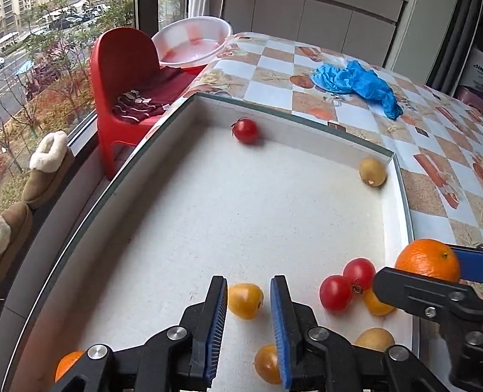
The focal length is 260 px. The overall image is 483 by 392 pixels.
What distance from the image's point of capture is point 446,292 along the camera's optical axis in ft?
0.252

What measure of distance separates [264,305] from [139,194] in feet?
0.406

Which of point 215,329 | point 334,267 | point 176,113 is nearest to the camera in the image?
point 215,329

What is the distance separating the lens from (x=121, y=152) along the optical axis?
85.6 centimetres

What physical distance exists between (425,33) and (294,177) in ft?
5.240

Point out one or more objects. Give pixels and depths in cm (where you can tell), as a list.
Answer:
- blue crumpled glove [358,84]: 37.3 cm
- pale yellow fruit [372,170]: 22.5 cm
- red tomato [246,130]: 24.1 cm
- yellow tomato [377,305]
- shallow white tray [184,198]: 19.8 cm
- red chair [124,88]: 76.9 cm

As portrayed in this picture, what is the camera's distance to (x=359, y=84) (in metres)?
0.372

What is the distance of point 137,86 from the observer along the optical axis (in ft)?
2.705

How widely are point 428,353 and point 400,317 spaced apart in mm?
51

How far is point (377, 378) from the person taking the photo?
0.056m

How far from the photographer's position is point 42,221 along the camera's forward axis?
24.64 inches

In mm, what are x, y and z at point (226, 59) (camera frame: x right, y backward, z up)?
(-27, -412, 238)

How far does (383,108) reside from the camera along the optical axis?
1.231 feet

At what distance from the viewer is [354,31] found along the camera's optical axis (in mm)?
1257

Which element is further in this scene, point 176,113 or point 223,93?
point 223,93

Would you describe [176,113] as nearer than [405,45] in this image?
Yes

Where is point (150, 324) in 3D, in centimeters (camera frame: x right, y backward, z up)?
(-5.4, -13.3, -7.4)

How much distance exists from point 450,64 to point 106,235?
73.65 inches
